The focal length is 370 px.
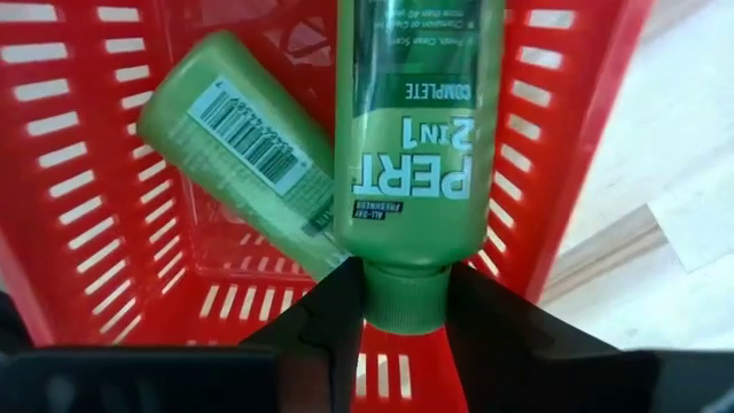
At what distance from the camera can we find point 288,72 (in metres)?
0.118

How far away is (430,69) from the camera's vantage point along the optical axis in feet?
0.248

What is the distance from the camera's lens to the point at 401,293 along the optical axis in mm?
85

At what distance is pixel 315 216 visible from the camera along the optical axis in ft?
0.390

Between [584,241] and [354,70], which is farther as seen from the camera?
[584,241]

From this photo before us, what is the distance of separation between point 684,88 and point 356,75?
109mm

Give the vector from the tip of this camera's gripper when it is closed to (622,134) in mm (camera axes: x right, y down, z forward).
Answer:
(74, -43, 13)

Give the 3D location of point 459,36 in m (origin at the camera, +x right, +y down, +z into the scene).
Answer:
(0.018, -0.035, 0.074)

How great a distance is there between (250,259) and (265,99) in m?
0.074

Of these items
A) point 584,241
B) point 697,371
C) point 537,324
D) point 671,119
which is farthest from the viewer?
point 584,241

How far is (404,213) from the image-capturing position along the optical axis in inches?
3.14

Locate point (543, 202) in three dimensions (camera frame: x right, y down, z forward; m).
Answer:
(0.044, -0.002, 0.092)

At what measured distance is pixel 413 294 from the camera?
0.085 meters

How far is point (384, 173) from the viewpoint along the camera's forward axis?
79mm

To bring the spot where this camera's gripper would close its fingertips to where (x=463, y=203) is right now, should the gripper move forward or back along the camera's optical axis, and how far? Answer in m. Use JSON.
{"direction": "back", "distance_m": 0.029}

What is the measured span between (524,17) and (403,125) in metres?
0.060

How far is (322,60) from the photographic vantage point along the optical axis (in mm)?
116

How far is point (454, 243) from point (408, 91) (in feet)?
0.111

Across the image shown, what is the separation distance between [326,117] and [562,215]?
77mm

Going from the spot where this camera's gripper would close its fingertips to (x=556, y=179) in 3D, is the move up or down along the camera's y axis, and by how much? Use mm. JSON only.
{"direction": "up", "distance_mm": 25}

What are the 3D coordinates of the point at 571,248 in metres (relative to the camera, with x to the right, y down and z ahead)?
(0.080, 0.016, 0.144)

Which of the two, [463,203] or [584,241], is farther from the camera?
[584,241]

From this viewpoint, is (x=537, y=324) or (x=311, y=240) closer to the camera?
(x=537, y=324)

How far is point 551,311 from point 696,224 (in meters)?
0.063

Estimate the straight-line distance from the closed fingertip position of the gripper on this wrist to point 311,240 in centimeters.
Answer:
3.2

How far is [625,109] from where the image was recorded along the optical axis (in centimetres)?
11.8

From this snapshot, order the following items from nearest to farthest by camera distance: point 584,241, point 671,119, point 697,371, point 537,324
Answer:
point 697,371 < point 537,324 < point 671,119 < point 584,241
